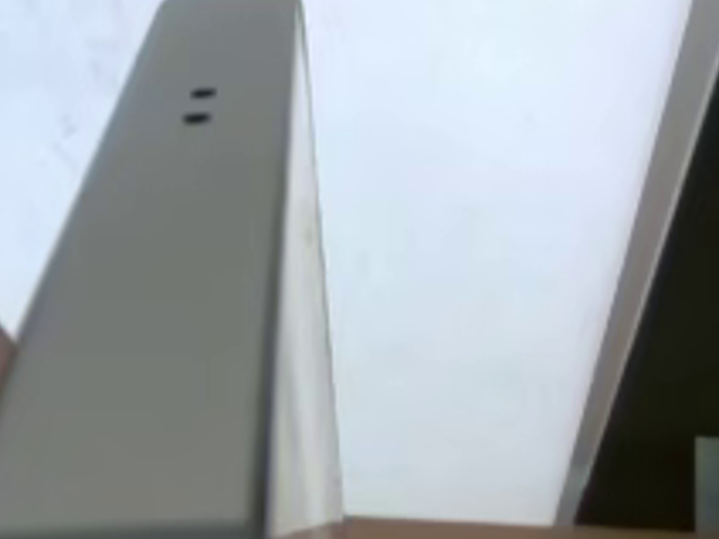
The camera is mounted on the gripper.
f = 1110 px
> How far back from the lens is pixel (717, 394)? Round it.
Approx. 37 in
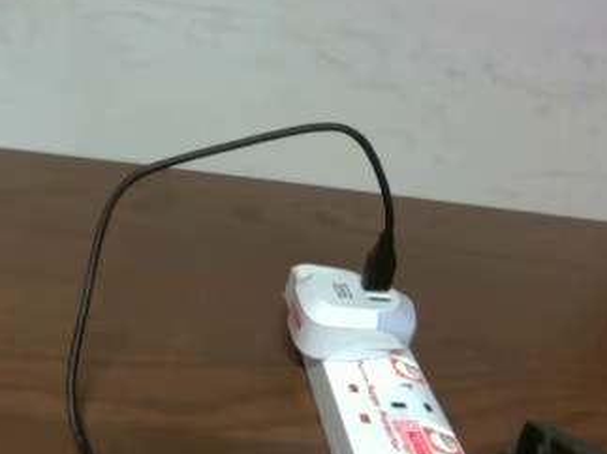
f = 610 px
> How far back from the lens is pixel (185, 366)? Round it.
Approx. 14 in
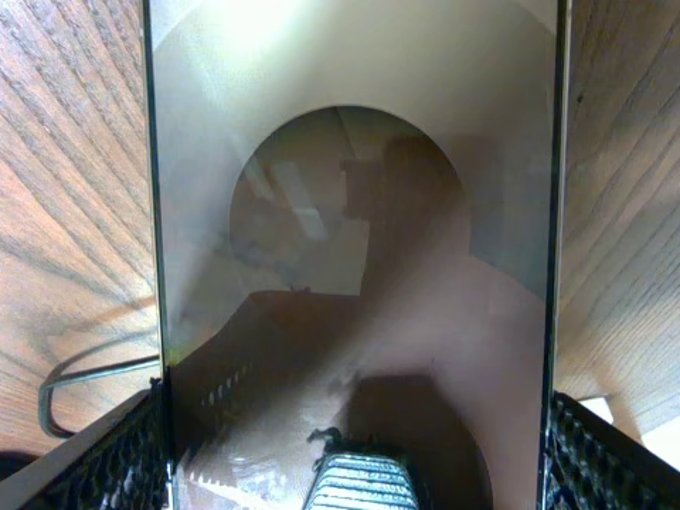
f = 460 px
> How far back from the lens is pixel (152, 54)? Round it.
Approx. 3 in
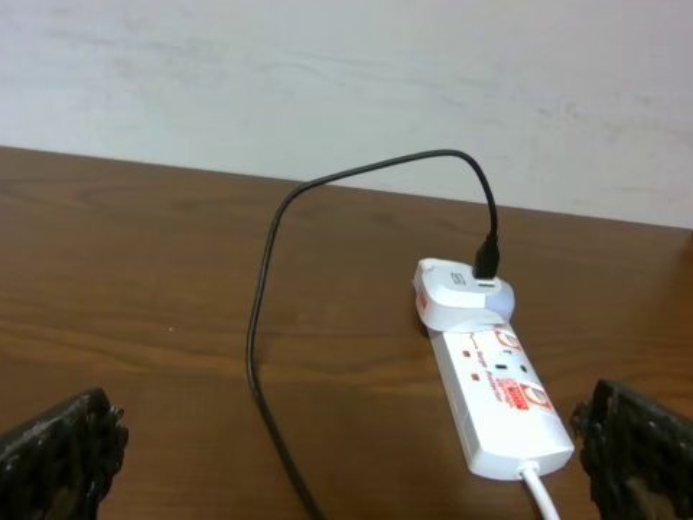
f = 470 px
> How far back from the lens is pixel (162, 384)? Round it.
Approx. 12 in
